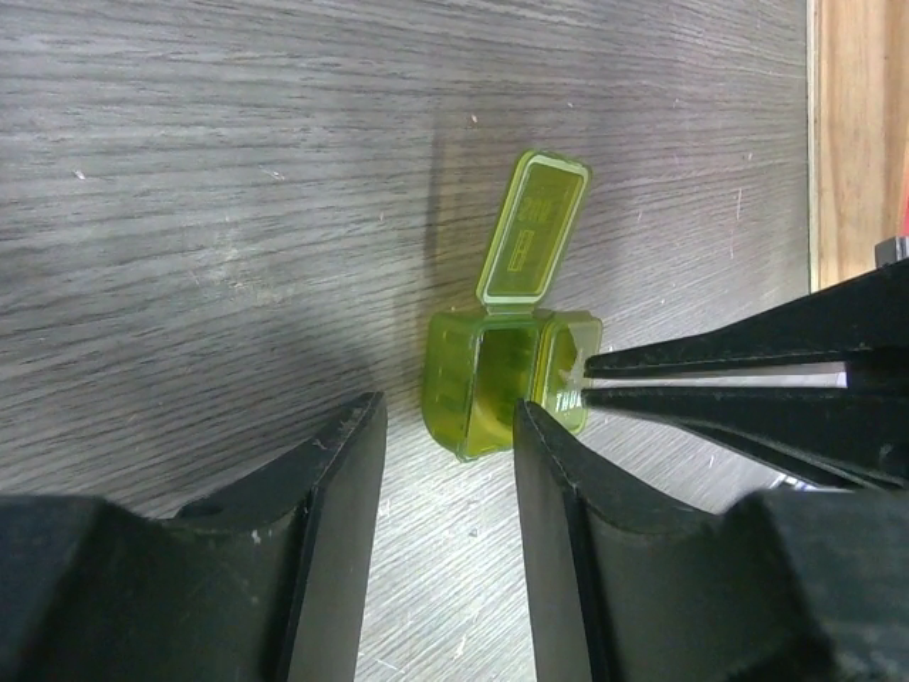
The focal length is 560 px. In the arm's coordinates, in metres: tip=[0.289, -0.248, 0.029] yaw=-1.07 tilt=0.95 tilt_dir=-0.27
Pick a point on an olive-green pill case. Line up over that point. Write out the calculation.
Olive-green pill case: pixel (490, 385)
Going straight down, the gripper lands at: (446, 406)
Offset right in the image ≈ 0.018 m
Offset up in the image ≈ 0.002 m
Image right, in the arm's axes = (cos(yaw), sin(yaw)) = (cos(-1.07), sin(-1.07)) = (0.480, -0.877)
Image up, in the arm's axes = (-sin(yaw), cos(yaw)) = (0.877, 0.480)
Move = offset right × image right + offset up × image up = 0.018 × (0.480, -0.877) + 0.002 × (0.877, 0.480) = (0.010, -0.015) m
Target = tip + move = (0.289, -0.248) + (0.010, -0.015) = (0.299, -0.263) m
Distance to move = √(0.010² + (-0.015)²) = 0.018 m
Lined up before moving (within 0.02 m)? 0.018 < 0.02, so yes
